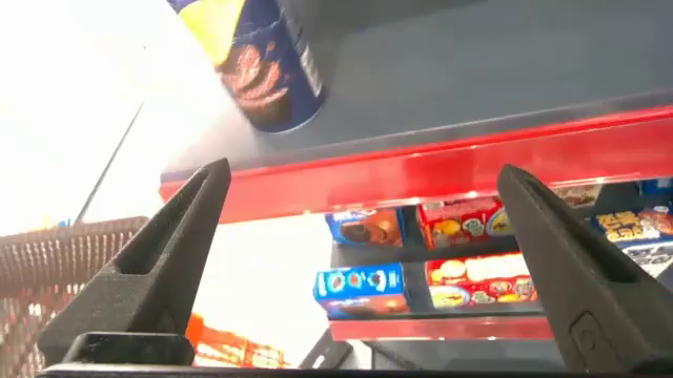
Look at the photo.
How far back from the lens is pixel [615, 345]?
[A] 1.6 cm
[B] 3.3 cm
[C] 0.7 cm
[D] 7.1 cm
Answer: [D]
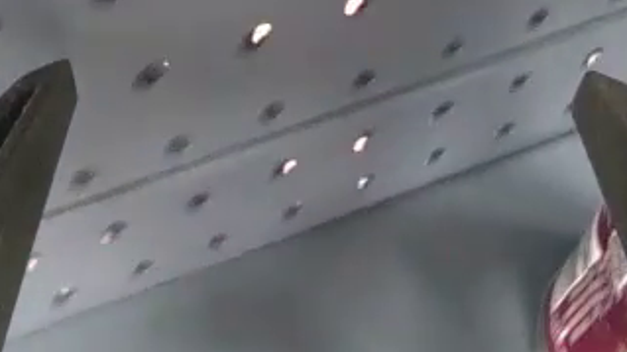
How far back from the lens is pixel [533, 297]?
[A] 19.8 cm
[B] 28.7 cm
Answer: [A]
